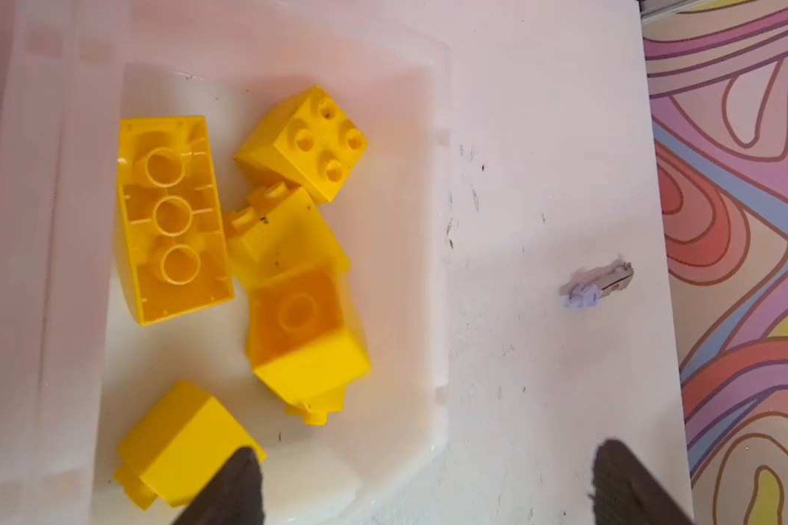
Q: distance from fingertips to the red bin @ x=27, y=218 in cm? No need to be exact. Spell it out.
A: Ten centimetres
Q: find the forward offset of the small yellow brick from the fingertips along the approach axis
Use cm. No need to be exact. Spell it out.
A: Five centimetres
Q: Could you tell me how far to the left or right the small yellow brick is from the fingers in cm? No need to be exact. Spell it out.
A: Left: eight centimetres
